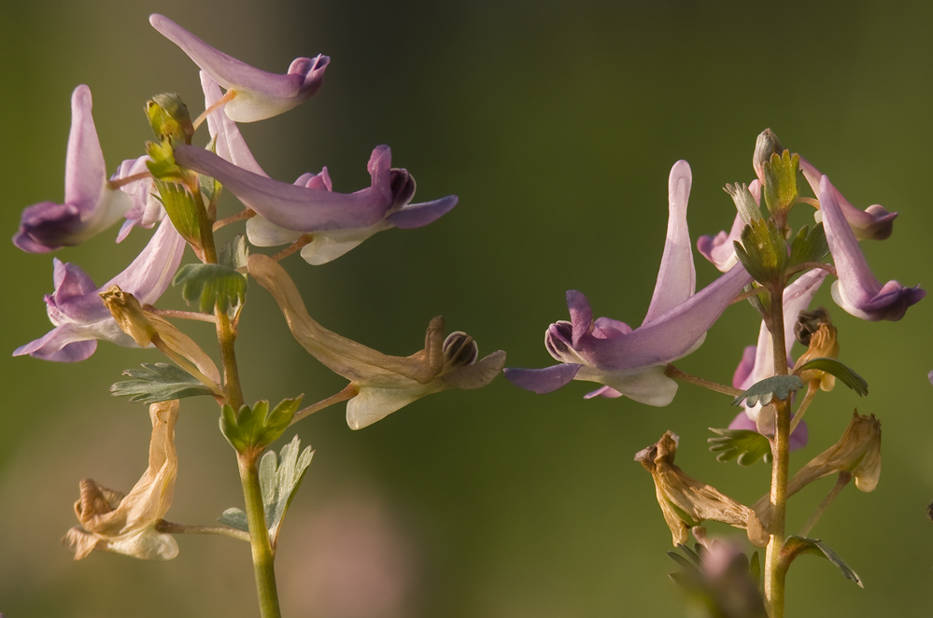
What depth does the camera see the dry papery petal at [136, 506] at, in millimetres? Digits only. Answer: 98
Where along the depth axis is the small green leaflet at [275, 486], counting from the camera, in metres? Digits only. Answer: 0.099
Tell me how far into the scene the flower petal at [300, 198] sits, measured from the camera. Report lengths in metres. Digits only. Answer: 0.091
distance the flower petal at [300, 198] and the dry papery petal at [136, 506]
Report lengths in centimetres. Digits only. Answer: 3.0
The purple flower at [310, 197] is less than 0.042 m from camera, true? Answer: No.
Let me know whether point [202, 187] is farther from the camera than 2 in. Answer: Yes.
